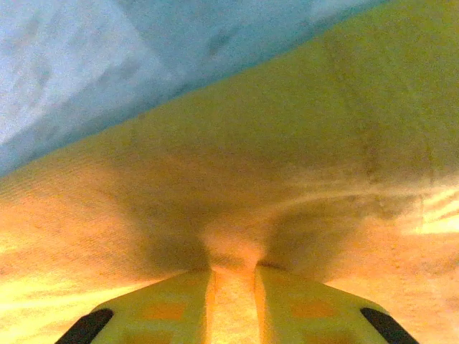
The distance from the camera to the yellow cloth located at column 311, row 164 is 69mm.
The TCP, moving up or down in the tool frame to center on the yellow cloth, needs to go 44mm up.
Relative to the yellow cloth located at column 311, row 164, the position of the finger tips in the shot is lower.
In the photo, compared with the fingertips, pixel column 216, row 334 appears lower.
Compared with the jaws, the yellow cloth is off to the right.
